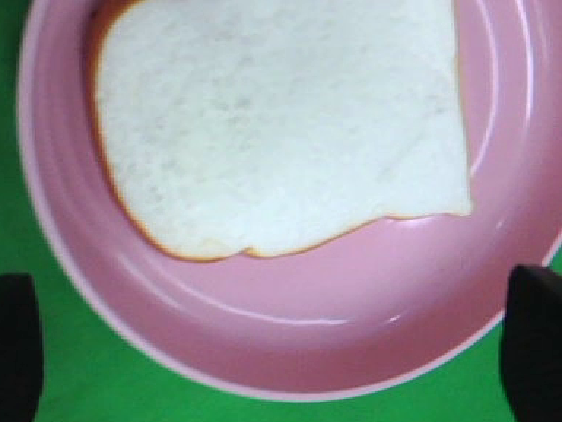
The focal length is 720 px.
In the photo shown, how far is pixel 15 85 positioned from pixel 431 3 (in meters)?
0.141

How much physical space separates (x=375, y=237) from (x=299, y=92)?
0.264ft

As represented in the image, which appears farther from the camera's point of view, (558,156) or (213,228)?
(558,156)

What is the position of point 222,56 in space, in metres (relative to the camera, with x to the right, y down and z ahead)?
(-0.018, -0.048, 0.221)

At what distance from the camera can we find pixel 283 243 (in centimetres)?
25.2

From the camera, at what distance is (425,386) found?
322 millimetres

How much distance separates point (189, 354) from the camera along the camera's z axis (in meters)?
0.249

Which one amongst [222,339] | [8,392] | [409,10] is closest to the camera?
[8,392]

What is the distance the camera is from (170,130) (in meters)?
0.225

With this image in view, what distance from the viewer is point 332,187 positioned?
249 millimetres

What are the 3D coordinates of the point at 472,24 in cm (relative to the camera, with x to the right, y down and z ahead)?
(7.3, -7.1, 27.1)

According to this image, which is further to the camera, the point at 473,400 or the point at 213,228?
the point at 473,400

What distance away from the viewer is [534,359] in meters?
0.113

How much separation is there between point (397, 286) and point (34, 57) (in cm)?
16.6

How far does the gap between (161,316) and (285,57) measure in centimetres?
9.7

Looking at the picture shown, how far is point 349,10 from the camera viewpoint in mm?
231

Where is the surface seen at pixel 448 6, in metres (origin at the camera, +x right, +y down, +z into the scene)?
(0.058, -0.071, 0.245)

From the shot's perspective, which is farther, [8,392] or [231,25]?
[231,25]

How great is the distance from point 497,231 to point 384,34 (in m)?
0.101

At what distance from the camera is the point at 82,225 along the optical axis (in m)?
0.230

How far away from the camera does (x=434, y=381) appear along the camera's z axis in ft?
1.060

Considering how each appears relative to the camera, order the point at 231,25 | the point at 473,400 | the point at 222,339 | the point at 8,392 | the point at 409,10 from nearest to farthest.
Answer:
the point at 8,392 < the point at 231,25 < the point at 409,10 < the point at 222,339 < the point at 473,400
